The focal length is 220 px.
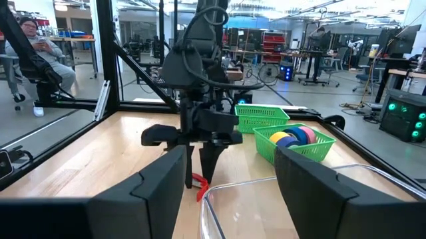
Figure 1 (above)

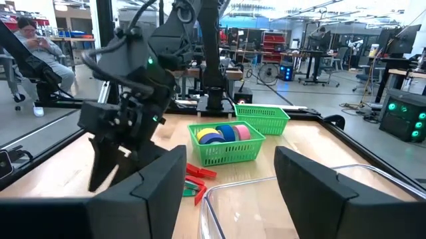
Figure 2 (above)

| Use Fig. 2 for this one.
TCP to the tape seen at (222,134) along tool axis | 337 millimeters. |
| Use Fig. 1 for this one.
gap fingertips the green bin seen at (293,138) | 387 millimeters. |
